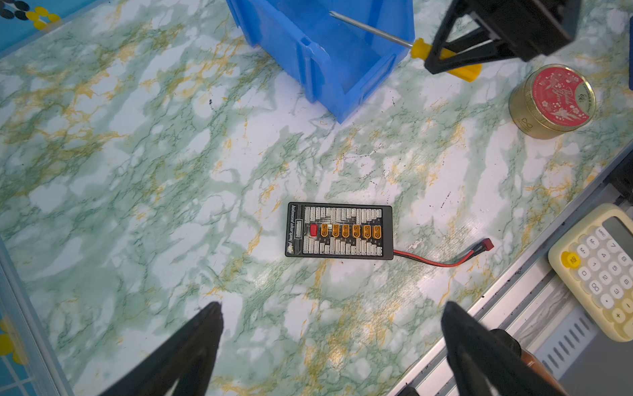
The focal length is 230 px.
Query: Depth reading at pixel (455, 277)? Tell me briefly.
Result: 31.2 cm or so.
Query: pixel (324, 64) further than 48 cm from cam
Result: no
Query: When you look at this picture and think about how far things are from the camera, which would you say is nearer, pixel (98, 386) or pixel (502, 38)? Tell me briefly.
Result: Pixel (502, 38), it seems.
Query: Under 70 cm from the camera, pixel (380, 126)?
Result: yes
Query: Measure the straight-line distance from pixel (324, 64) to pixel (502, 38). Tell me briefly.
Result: ~15.6 cm
